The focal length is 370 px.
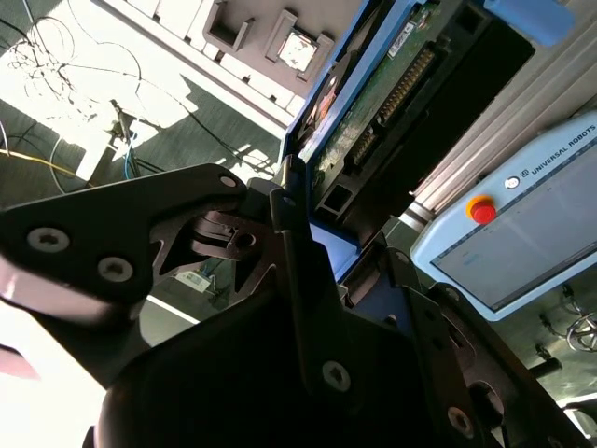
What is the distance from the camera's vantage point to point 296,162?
14.9 cm

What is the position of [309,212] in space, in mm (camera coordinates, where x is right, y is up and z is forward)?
(4, 4, 136)

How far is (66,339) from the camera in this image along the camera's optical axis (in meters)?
0.063

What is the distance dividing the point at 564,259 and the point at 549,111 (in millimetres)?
222

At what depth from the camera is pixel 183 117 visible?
4.446 ft

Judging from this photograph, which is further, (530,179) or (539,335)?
(539,335)

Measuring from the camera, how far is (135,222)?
3.16 inches

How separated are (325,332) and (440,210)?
0.510 metres

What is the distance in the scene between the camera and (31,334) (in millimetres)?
65

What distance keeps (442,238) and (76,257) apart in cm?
52.1

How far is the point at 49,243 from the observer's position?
0.068 metres

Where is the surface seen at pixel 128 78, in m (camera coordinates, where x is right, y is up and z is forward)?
(-0.597, 0.505, 1.291)

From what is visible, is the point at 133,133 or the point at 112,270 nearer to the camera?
the point at 112,270

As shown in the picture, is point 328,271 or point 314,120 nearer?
point 328,271

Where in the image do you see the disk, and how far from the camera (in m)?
(392,104), 0.115 m

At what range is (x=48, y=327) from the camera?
63mm

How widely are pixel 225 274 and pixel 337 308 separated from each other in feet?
5.357

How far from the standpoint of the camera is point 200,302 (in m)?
1.767
